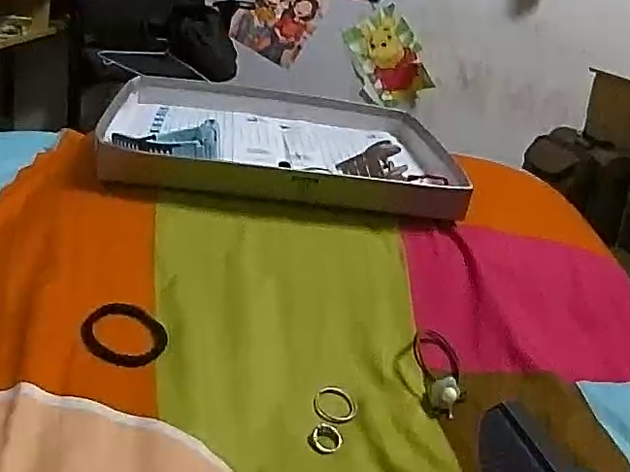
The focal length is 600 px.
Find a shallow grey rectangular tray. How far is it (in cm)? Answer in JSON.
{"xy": [431, 200], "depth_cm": 52.2}
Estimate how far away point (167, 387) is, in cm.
37.7
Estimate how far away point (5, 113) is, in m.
2.355
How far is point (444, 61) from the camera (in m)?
2.332
